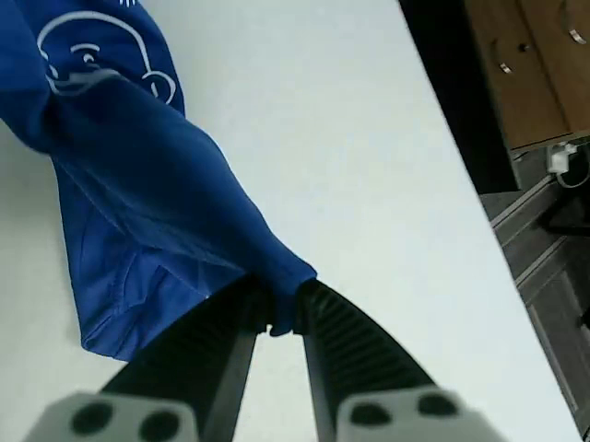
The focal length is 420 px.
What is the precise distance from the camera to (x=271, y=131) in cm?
37.4

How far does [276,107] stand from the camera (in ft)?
1.25

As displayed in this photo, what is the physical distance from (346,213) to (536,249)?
1537 millimetres

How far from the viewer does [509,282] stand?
1.563 feet

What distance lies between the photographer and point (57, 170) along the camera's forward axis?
0.29 m

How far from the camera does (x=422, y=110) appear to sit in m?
0.45

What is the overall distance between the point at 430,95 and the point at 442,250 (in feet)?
0.56

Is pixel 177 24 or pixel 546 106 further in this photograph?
pixel 546 106

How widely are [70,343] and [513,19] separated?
1333 millimetres

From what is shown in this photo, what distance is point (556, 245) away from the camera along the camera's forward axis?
168.8cm

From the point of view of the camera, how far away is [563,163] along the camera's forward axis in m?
1.64

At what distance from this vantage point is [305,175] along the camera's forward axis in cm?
38.1

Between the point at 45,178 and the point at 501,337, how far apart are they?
463 millimetres

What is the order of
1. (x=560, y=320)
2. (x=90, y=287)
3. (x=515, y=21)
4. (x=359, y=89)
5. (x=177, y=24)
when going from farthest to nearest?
(x=560, y=320), (x=515, y=21), (x=359, y=89), (x=177, y=24), (x=90, y=287)

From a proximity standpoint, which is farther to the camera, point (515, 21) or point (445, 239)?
point (515, 21)

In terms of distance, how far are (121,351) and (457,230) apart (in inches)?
13.72

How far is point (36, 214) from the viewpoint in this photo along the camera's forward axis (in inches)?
11.27

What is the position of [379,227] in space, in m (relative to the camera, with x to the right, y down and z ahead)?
(0.087, 0.012, 0.408)

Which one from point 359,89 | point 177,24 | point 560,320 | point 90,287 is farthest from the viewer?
point 560,320

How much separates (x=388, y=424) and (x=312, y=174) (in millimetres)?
321

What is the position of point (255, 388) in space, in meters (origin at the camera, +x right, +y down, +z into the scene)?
(-0.027, 0.138, 0.336)

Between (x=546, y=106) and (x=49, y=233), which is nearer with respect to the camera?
(x=49, y=233)

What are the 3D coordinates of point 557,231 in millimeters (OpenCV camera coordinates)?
(1070, 63, 1683)
